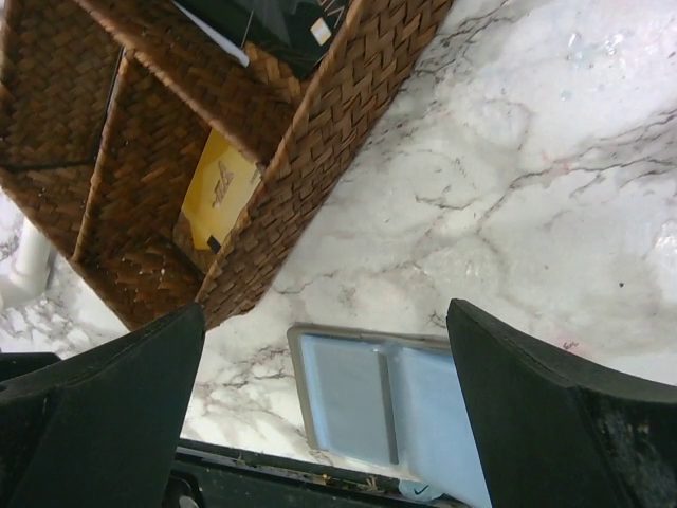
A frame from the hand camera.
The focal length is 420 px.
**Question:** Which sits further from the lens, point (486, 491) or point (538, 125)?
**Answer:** point (486, 491)

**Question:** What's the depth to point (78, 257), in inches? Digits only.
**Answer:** 10.5

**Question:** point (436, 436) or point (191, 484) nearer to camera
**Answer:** point (436, 436)

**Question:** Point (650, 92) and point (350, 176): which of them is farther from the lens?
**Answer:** point (350, 176)

